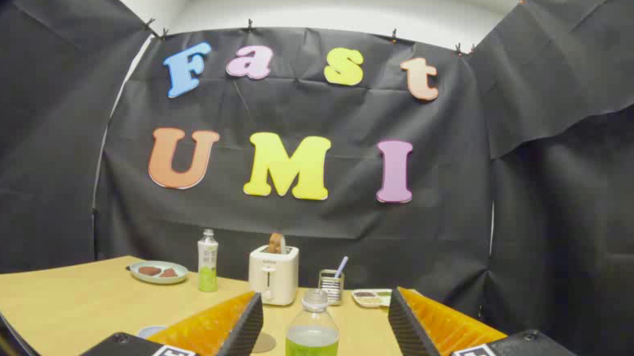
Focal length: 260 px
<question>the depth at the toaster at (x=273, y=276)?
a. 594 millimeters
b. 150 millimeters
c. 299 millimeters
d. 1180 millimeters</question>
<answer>a.</answer>
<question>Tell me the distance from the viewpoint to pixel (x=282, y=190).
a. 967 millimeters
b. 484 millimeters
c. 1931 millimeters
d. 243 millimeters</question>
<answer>a.</answer>
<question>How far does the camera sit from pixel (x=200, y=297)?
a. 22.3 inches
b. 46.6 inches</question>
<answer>a.</answer>
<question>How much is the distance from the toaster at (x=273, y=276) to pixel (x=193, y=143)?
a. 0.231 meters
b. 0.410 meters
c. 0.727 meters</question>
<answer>c.</answer>
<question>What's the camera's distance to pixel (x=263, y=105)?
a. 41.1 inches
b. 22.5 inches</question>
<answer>a.</answer>
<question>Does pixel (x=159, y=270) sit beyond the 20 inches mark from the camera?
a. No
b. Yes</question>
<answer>b.</answer>
